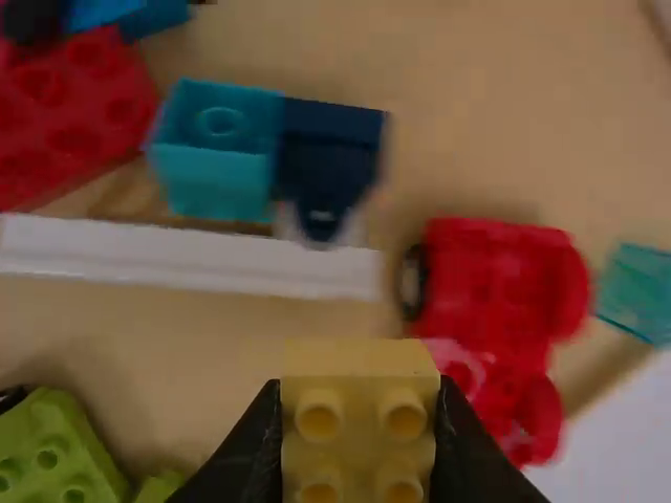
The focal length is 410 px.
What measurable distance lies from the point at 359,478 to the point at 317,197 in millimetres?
71

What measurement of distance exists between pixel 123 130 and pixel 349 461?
107 mm

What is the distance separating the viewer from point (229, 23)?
137 millimetres

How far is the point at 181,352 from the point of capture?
0.153 metres

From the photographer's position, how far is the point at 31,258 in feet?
0.346

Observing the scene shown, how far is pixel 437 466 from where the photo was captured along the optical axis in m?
0.077

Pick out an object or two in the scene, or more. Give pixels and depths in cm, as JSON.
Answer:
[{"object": "light-brown tray", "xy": [545, 85], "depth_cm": 15.3}, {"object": "yellow studded plastic block", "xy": [359, 355], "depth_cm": 8.8}]

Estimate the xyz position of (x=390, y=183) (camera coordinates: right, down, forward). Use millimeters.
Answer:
(17, -27, 153)

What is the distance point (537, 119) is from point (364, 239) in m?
0.080

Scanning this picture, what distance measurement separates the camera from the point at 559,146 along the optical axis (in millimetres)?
158

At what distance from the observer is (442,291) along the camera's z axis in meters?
0.131

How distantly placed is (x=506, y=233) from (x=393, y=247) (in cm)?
4.1

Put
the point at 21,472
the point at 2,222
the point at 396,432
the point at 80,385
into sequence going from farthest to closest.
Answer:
the point at 80,385 > the point at 21,472 > the point at 2,222 > the point at 396,432

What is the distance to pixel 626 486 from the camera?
0.190 meters

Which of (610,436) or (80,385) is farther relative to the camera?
(610,436)

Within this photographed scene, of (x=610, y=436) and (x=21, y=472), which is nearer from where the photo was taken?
(x=21, y=472)

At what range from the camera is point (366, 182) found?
4.63 inches

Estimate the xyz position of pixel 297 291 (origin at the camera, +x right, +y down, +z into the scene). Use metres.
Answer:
(-0.013, 0.010, 0.113)
